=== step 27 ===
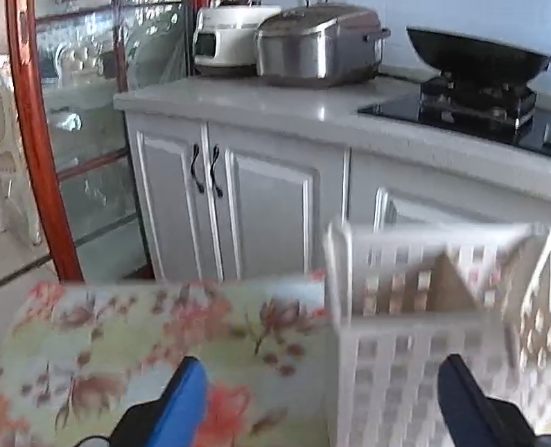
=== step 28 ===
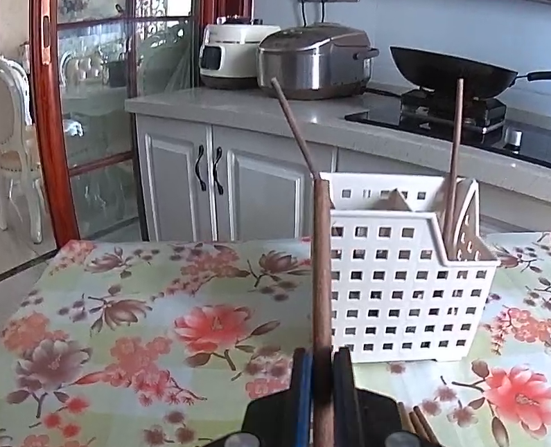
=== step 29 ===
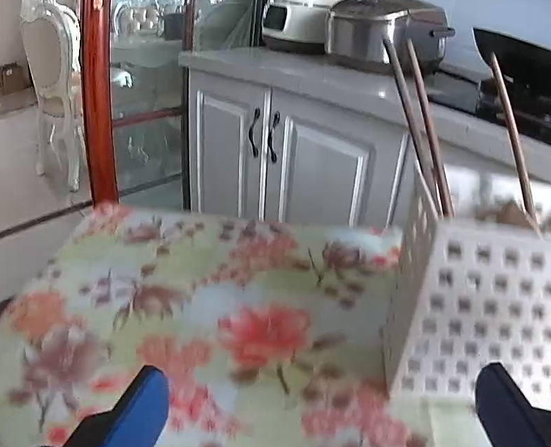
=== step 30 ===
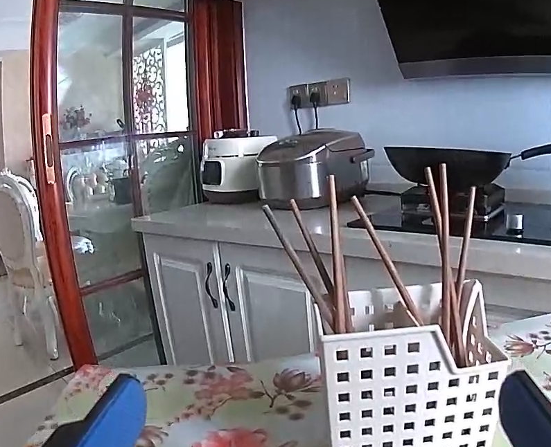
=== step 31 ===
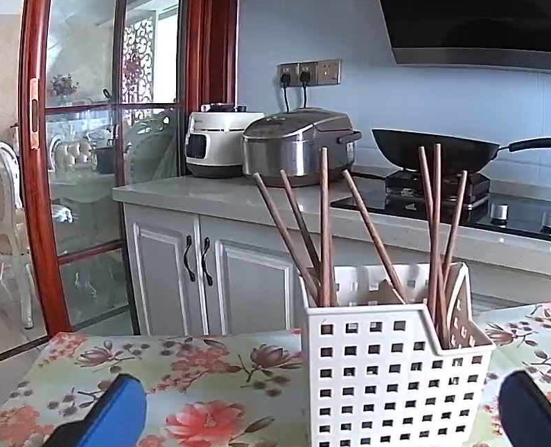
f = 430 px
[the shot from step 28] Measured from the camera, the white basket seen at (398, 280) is twelve inches away.
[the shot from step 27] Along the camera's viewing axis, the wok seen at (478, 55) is twenty-six inches out.
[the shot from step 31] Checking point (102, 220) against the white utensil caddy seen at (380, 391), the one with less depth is the white utensil caddy seen at (380, 391).
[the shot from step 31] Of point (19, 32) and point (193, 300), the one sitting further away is point (19, 32).
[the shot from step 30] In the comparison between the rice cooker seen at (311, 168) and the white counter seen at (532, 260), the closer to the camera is the white counter.
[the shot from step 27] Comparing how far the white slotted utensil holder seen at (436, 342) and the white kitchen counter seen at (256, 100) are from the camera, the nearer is the white slotted utensil holder.
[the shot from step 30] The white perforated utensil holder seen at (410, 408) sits twelve inches from the camera.
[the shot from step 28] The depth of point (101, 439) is eleven inches.
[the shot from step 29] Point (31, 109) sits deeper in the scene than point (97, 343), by one hundred forty inches.
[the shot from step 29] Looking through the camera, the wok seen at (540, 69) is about twenty-six inches away.
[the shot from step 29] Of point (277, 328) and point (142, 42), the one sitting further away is point (142, 42).
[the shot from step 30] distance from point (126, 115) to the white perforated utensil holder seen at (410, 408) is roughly fifty-eight inches
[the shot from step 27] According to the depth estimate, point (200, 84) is forty-seven inches from the camera.
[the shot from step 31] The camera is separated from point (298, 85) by sixty inches.
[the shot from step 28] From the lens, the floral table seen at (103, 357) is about fourteen inches away.
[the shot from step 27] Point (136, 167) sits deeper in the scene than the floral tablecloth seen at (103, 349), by thirty-five inches.
